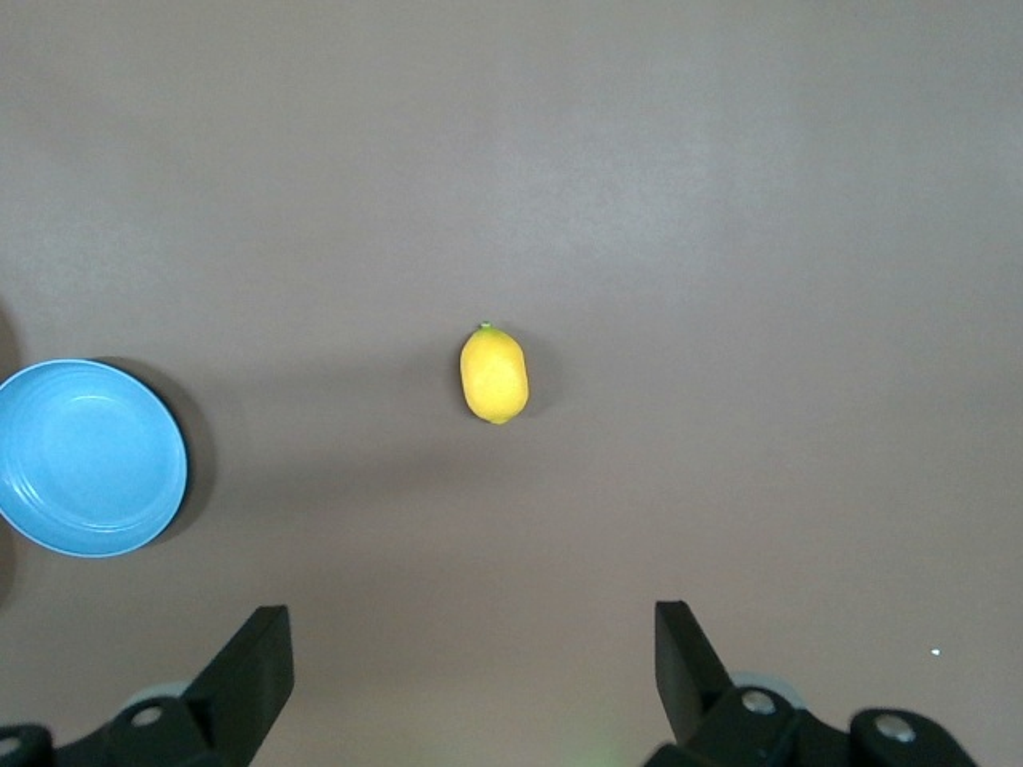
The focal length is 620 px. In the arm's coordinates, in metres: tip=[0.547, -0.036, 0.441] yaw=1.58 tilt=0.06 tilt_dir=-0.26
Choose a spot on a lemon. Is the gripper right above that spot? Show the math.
Lemon: pixel (496, 384)
Spot straight below the gripper: (504, 380)
Error right in the image ≈ -0.008 m
Error up in the image ≈ -0.003 m
Image right, in the arm's axes = (cos(yaw), sin(yaw)) = (cos(1.58), sin(1.58)) = (-0.009, 1.000)
Image up, in the arm's axes = (-sin(yaw), cos(yaw)) = (-1.000, -0.009)
Move = error right × image right + error up × image up = -0.008 × (-0.009, 1.000) + (-0.003) × (-1.000, -0.009) = (0.003, -0.008) m
Target = tip + move = (0.547, -0.036) + (0.003, -0.008) = (0.550, -0.044) m
Distance to move = √(0.003² + (-0.008)²) = 0.009 m
Lined up (within 0.02 m)? 0.009 < 0.02, so yes
